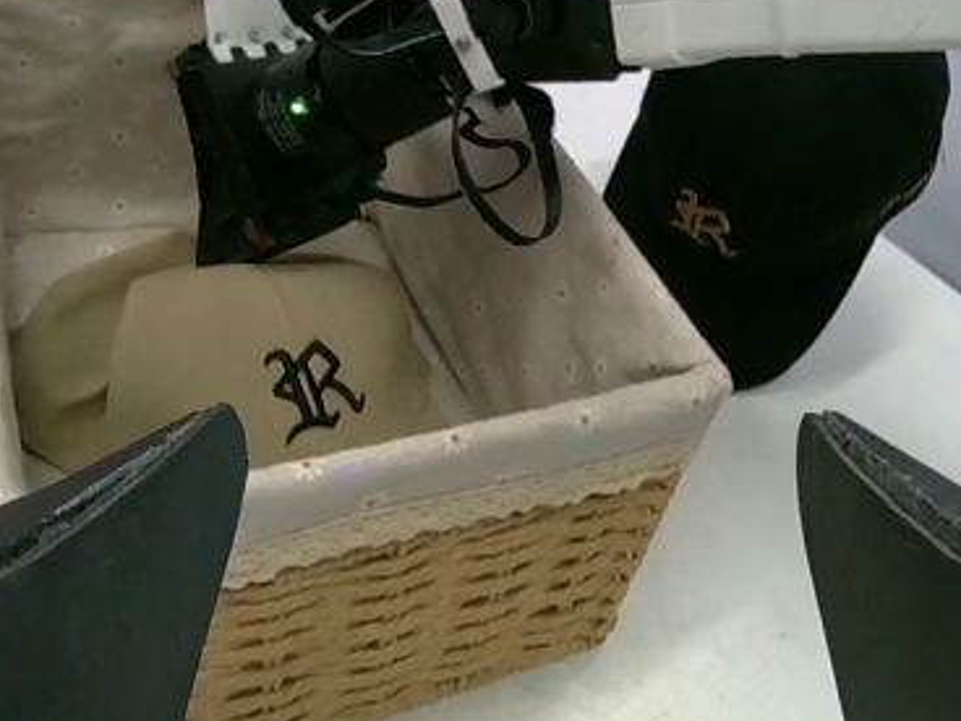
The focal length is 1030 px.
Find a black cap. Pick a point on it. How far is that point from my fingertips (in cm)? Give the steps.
Where the fingertips would meet: pixel (524, 428), depth: about 14.9 cm
Black cap: pixel (763, 168), depth: about 55.8 cm
Forward = object depth - fingertip depth = 55.8 - 14.9 = 40.9 cm
Right of the fingertips: about 11.6 cm
Down from the fingertips: about -9.4 cm
Distance = sqrt(forward^2 + right^2 + down^2) = sqrt(40.9^2 + 11.6^2 + (-9.4)^2) = 43.5 cm
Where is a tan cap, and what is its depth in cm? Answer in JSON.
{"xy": [142, 338], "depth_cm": 44.6}
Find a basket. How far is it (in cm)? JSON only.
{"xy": [455, 557], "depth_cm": 37.8}
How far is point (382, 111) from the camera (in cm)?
42.0
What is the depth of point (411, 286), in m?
0.619
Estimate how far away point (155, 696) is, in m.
0.118
